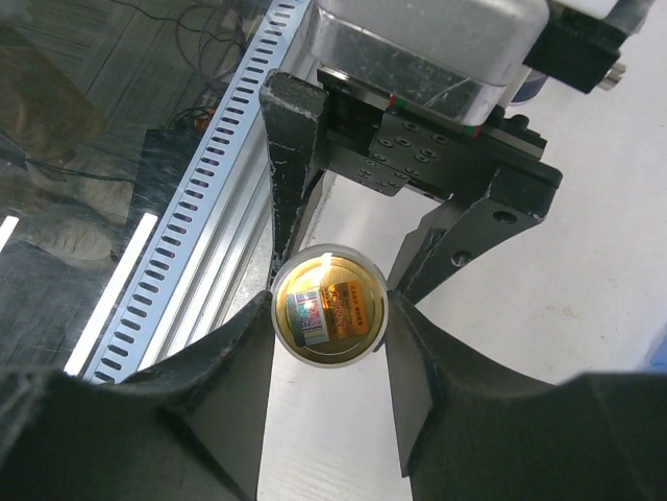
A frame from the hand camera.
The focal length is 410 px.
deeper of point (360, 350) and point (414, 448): Point (360, 350).
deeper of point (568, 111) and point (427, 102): Point (568, 111).
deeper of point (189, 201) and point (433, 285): Point (189, 201).
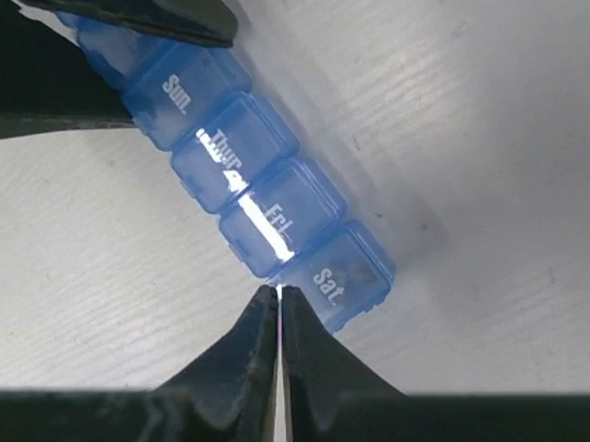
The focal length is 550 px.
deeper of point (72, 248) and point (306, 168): Point (72, 248).
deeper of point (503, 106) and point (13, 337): Point (13, 337).
